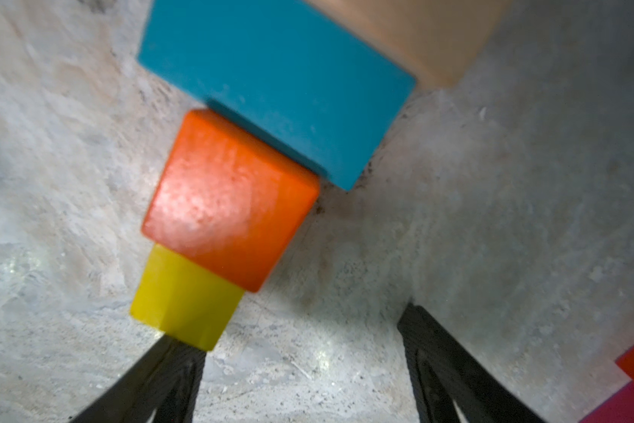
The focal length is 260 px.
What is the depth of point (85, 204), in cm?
8.6
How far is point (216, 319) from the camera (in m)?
0.074
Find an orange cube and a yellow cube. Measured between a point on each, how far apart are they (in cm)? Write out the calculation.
Orange cube: at (226, 200), depth ≈ 5.7 cm
Yellow cube: at (183, 298), depth ≈ 7.2 cm
Difference in the image plane ≈ 3.1 cm
Depth difference = 7.2 - 5.7 = 1.5 cm
Distance = √(difference in the image plane² + depth difference²) = √(3.1² + 1.5²) = 3.4 cm
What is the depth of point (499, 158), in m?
0.081
